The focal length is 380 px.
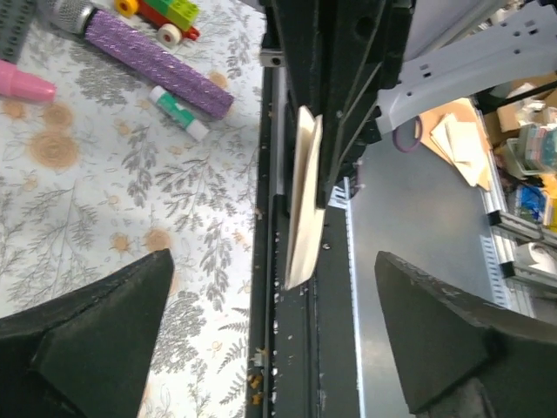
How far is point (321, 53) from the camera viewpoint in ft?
0.52

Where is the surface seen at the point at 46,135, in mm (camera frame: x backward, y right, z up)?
(-383, -240, 76)

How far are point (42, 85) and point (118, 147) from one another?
0.306 feet

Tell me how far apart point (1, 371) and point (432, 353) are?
0.08m

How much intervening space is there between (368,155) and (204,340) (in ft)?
1.36

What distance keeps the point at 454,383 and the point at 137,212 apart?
0.38 m

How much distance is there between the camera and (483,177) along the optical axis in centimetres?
82.1

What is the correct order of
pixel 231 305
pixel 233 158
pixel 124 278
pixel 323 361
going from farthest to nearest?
pixel 233 158 → pixel 323 361 → pixel 231 305 → pixel 124 278

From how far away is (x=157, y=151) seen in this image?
44.4 centimetres

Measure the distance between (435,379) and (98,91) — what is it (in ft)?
1.52

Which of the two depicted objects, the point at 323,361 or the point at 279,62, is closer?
the point at 279,62

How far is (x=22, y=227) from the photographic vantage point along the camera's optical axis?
0.34m

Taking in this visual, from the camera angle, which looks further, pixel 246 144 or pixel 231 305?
pixel 246 144

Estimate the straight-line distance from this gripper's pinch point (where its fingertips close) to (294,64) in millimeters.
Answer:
83

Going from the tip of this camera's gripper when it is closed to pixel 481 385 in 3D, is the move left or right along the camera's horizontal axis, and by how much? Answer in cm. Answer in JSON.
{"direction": "right", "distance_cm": 3.8}

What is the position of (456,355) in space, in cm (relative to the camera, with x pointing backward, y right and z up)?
(-7.3, 3.5, -2.9)

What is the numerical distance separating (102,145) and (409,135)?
1.818 ft

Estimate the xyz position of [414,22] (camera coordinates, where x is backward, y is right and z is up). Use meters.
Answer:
(-0.705, 0.256, 0.352)

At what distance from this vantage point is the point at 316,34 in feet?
0.50

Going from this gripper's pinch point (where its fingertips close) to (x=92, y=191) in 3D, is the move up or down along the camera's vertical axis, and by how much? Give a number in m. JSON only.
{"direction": "up", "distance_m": 0.039}

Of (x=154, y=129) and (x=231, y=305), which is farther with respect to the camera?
(x=154, y=129)

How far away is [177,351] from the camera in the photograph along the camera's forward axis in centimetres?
37.1

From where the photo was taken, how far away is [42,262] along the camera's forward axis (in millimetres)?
339

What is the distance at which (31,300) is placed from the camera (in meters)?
0.32

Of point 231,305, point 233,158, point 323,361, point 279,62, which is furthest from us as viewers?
point 233,158

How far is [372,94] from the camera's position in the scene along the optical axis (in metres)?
0.20

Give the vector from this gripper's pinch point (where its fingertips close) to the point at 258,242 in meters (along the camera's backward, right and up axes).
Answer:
(-0.320, -0.023, -0.022)
